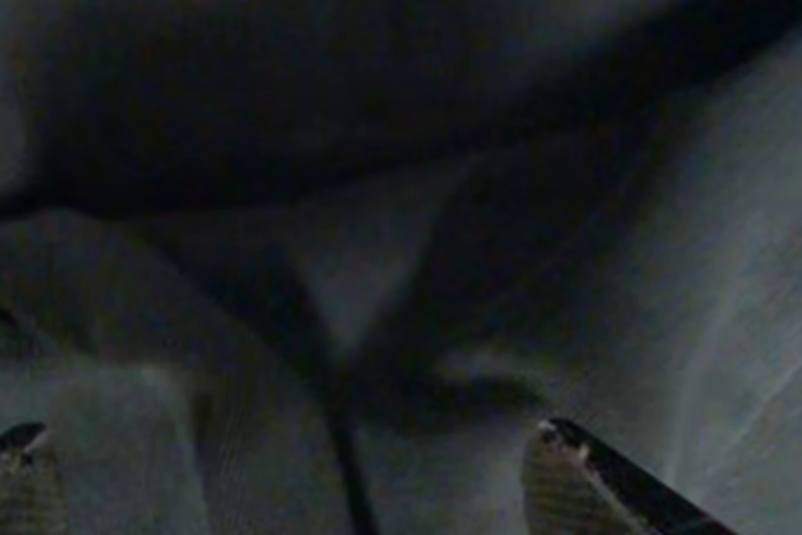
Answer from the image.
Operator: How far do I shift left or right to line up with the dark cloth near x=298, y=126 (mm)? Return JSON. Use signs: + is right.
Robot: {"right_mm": 1}
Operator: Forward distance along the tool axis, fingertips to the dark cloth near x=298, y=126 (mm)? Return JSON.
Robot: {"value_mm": 68}
